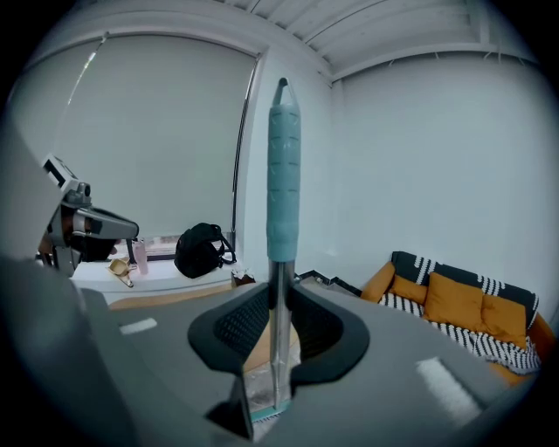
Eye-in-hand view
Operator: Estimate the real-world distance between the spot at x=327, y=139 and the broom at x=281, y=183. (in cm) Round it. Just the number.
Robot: 165
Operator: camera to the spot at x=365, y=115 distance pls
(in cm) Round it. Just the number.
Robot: 106
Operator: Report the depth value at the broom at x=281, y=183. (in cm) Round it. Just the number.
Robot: 9
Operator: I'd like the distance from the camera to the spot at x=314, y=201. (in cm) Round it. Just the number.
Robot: 138
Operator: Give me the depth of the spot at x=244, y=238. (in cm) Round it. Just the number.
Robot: 102
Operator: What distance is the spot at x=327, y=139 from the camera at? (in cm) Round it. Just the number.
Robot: 134
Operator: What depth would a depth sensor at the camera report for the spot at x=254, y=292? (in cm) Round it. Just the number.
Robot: 9
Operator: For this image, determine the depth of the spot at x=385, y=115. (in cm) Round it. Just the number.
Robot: 90
